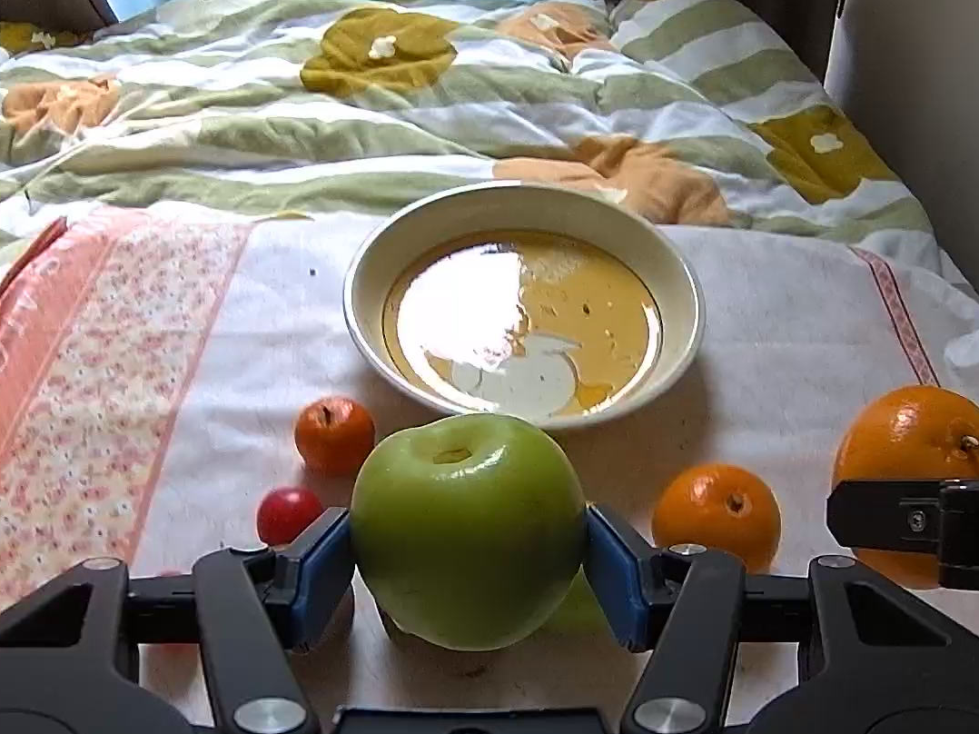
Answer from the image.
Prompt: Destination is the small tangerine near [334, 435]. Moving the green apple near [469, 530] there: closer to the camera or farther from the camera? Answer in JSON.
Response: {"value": "farther"}

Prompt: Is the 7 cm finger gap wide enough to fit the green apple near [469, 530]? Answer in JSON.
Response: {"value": true}

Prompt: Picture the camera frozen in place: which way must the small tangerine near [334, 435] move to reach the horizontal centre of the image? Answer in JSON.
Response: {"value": "right"}

